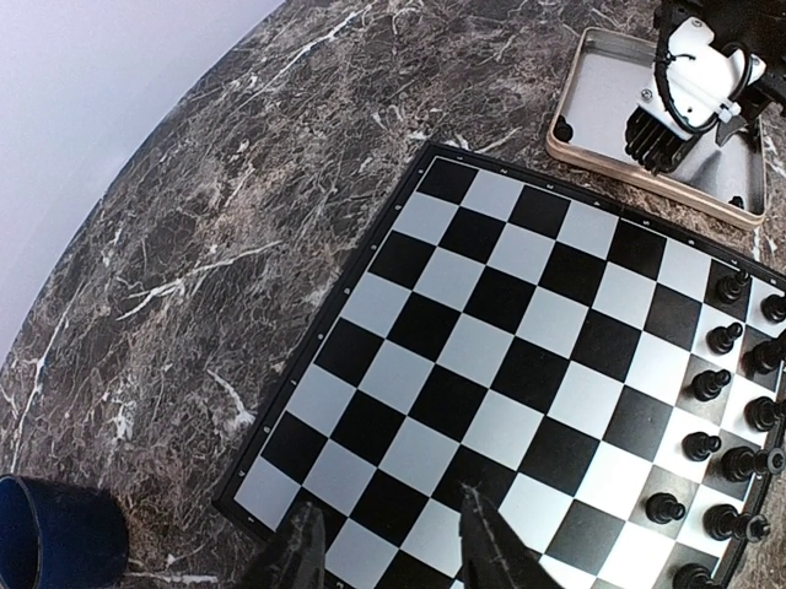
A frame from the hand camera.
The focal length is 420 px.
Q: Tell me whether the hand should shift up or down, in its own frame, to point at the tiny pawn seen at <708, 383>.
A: Shift down.
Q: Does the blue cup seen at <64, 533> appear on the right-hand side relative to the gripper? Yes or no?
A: No.
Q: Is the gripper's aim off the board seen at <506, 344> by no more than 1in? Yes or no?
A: No.
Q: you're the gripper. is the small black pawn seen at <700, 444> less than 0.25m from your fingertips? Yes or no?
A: Yes.
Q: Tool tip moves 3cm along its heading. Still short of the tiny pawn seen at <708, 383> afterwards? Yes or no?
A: Yes.
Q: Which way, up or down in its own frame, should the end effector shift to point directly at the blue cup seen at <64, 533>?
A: Shift down.
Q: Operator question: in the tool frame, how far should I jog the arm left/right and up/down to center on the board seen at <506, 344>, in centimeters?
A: Move 6.2cm to the right and 2.3cm down.
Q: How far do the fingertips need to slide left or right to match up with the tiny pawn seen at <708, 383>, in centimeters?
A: 16.3cm to the right, roughly.
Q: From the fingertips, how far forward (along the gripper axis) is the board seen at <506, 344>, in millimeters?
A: About 124mm, forward only.
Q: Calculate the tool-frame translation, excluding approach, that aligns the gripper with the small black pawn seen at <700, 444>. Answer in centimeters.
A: You'd move 15.5cm to the right and 4.5cm down.
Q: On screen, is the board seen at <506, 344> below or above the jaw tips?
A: In the image, the board seen at <506, 344> is above the jaw tips.
